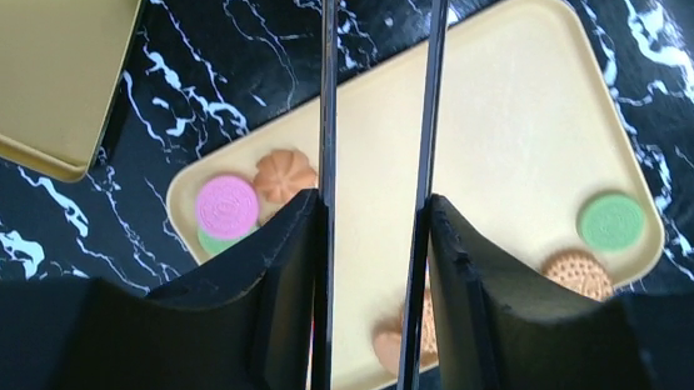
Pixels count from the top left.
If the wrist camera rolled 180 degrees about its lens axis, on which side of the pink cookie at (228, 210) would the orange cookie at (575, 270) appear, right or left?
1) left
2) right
1)

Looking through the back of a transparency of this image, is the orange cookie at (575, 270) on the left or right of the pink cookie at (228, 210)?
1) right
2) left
2)

